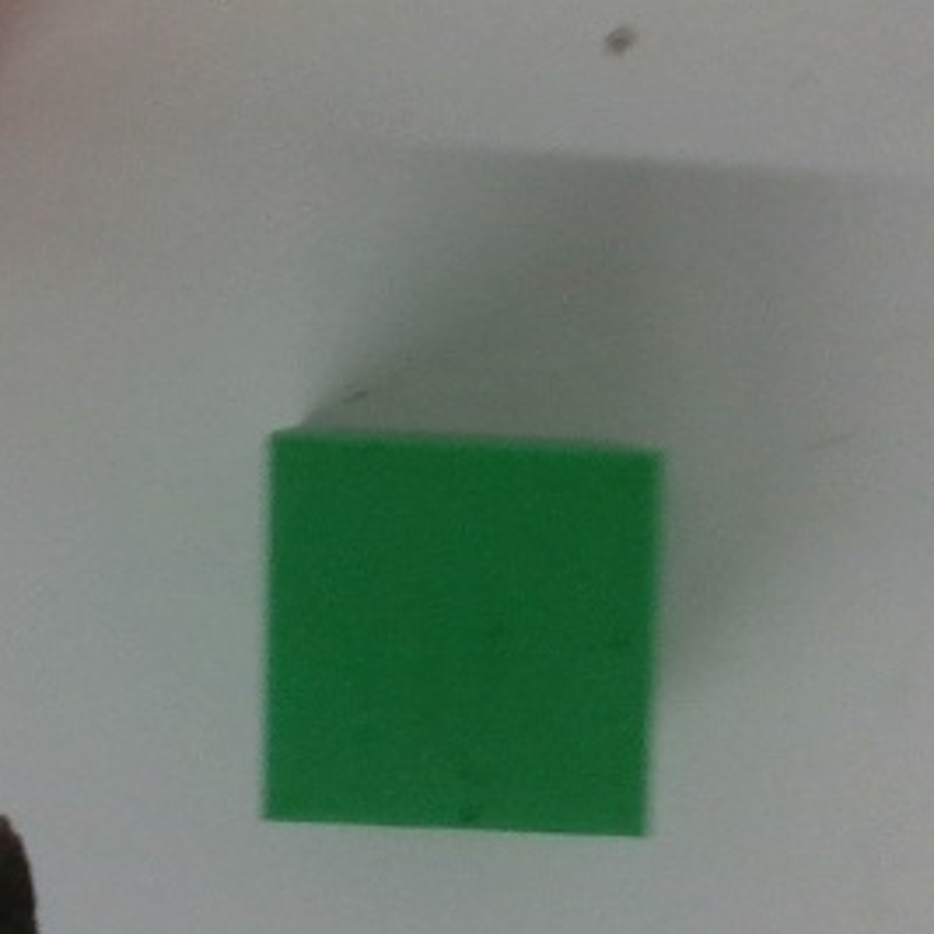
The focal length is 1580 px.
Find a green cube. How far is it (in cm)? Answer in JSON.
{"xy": [467, 631], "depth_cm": 19.1}
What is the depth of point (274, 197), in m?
0.246
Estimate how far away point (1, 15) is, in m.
0.243
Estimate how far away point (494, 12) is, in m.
0.246
